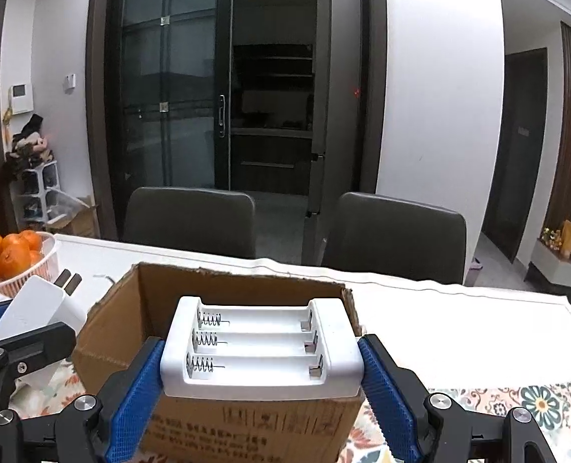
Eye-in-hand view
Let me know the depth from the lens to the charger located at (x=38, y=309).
Roughly 11.5 centimeters

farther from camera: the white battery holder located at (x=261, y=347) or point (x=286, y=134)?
Point (x=286, y=134)

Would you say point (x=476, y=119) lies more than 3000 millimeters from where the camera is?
No

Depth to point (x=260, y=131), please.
Roughly 317.5 centimeters

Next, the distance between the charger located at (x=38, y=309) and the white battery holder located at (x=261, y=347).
Roughly 11.5 centimeters

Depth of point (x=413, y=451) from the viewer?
Roughly 5.7 centimeters

